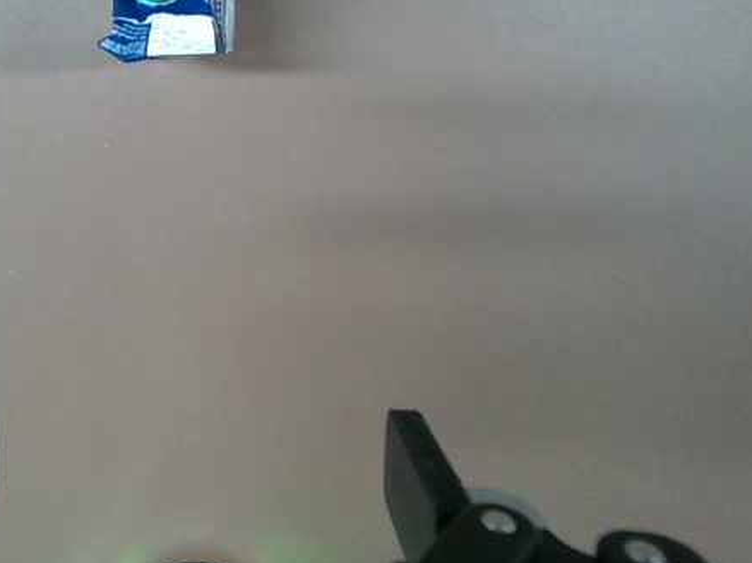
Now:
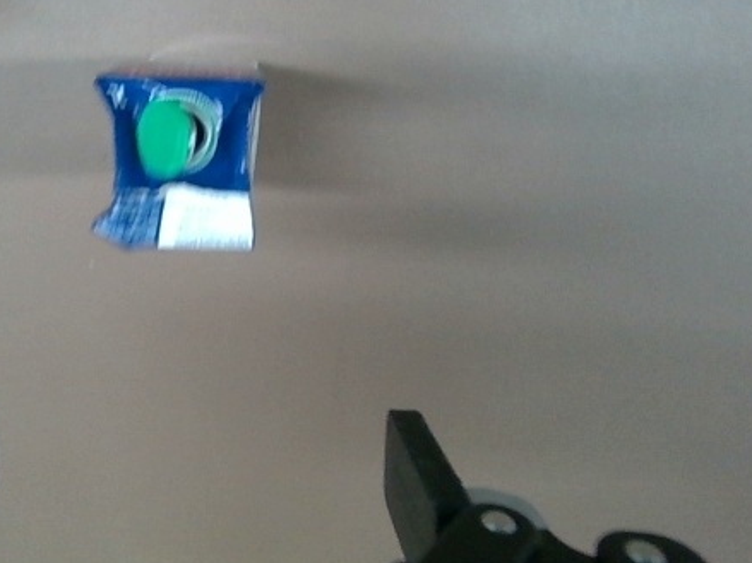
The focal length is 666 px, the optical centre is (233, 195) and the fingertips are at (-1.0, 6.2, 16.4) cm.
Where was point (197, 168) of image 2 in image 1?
out of view
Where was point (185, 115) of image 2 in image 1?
out of view
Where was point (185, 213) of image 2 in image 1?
[166, 34]
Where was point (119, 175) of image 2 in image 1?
[115, 6]
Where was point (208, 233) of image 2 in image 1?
[182, 45]
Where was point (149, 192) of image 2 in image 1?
[139, 19]
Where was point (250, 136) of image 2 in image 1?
out of view
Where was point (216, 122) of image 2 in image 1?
out of view
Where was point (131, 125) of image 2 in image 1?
out of view
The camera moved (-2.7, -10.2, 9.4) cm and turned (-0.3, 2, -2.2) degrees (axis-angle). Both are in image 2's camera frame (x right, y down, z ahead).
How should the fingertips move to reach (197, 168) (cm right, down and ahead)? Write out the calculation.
In image 1: out of view, so can't triangulate
Depth ≈ 27.4 cm
Right of the camera = (x − centre x) × depth / focal length = (197 − 233) × 27.4 / 666 = -1.5 cm
Down from the camera = (y − centre y) × depth / focal length = (168 − 195) × 27.4 / 666 = -1.1 cm
From the fingertips = (right, down, depth) − fingertips = (-1.5, -1.1, 27.4) − (-1.0, 6.2, 16.4) = (-0.5, -7.3, 11.0) cm
Would closing now pinch that exact spot? no
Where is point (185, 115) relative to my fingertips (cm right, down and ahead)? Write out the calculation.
In image 1: out of view, so can't triangulate
Depth ≈ 26.3 cm
Right of the camera = (x − centre x) × depth / focal length = (185 − 233) × 26.3 / 666 = -1.9 cm
Down from the camera = (y − centre y) × depth / focal length = (115 − 195) × 26.3 / 666 = -3.2 cm
From the fingertips = (right, down, depth) − fingertips = (-1.9, -3.2, 26.3) − (-1.0, 6.2, 16.4) = (-0.9, -9.4, 9.9) cm
Would closing now pinch that exact spot? no
